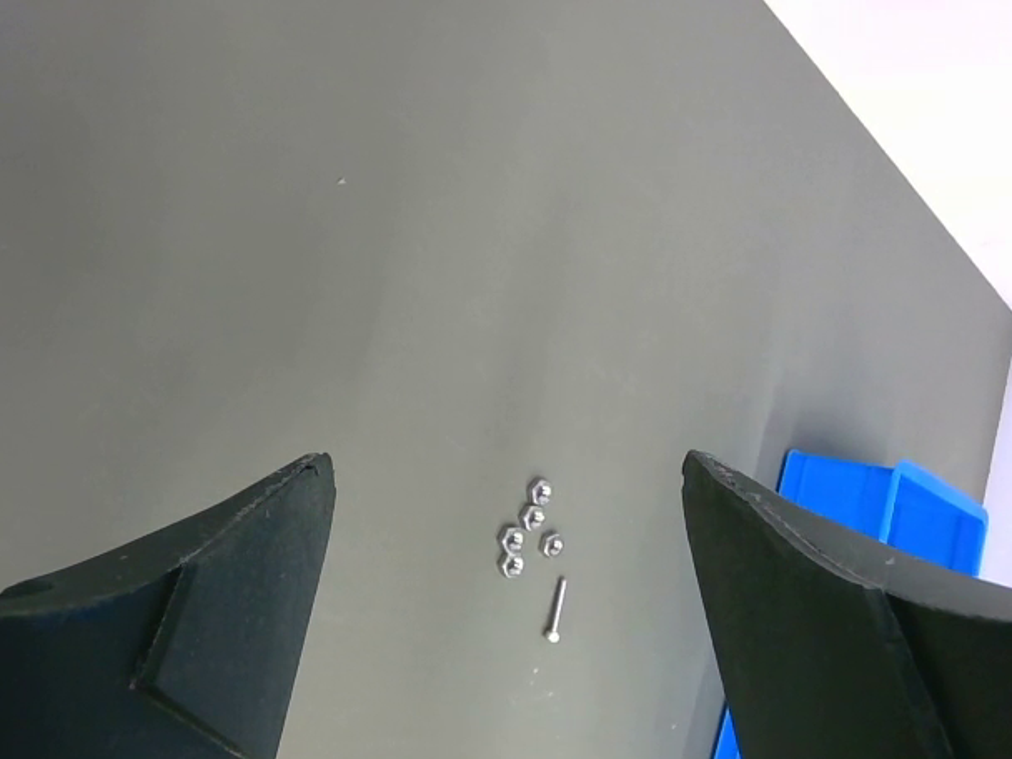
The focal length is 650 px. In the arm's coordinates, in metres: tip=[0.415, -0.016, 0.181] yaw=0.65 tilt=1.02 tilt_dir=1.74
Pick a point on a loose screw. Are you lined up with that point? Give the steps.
Loose screw: pixel (555, 608)
Where the gripper would land if it went straight down: (282, 424)
Error right in the image ~ 0.159 m
Error up in the image ~ -0.115 m
Image right, in the arm's axes = (cos(yaw), sin(yaw)) = (cos(0.65), sin(0.65)) = (0.796, 0.605)
Image up, in the arm's axes = (-sin(yaw), cos(yaw)) = (-0.605, 0.796)
Move = error right * image right + error up * image up = 0.159 * (0.796, 0.605) + (-0.115) * (-0.605, 0.796) = (0.196, 0.005) m
New position = tip + move = (0.415, -0.016) + (0.196, 0.005) = (0.611, -0.011) m
Distance to move = sqrt(0.196**2 + 0.005**2) = 0.196 m
Lined up (within 0.02 m)? 0.196 >= 0.02, so no
